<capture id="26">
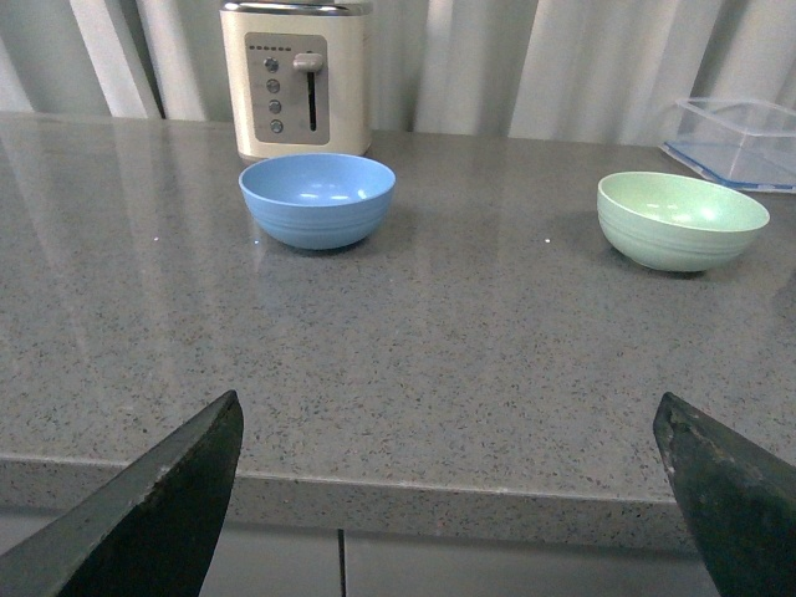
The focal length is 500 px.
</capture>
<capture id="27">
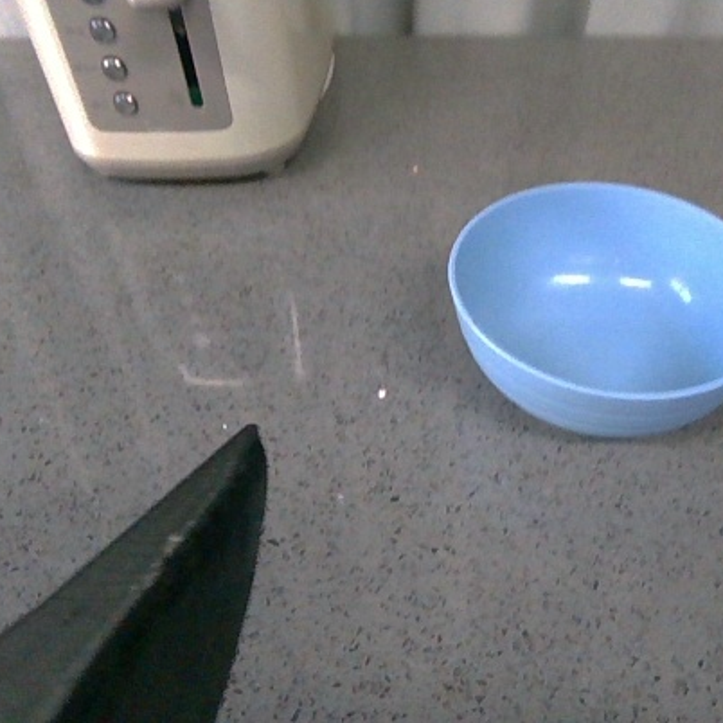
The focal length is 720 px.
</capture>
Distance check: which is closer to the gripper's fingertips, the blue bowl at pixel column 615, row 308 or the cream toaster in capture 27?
The blue bowl.
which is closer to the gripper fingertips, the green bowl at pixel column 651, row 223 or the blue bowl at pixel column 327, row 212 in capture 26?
The blue bowl.
